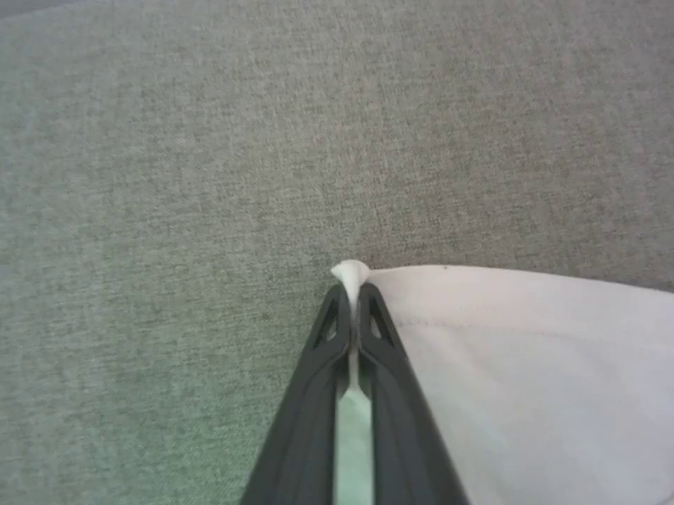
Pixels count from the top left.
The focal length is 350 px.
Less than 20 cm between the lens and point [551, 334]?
Yes.
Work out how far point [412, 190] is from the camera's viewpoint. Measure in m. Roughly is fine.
0.11 m.
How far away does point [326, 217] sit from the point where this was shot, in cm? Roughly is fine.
11 cm.
